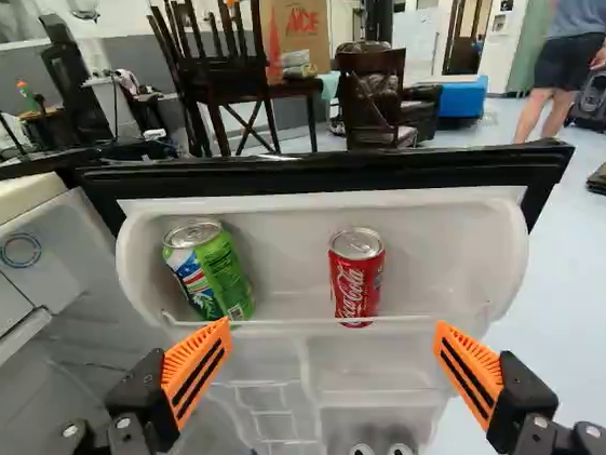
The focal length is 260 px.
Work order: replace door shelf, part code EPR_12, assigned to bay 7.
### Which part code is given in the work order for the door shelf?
The part code given for the door shelf is EPR_12.

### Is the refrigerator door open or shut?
The refrigerator door is open.

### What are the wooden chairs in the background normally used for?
Sitting on

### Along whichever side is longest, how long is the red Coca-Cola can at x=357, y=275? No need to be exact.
Roughly 96 mm.

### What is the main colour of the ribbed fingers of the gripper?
Orange

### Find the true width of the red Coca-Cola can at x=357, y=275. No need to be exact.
Roughly 51 mm.

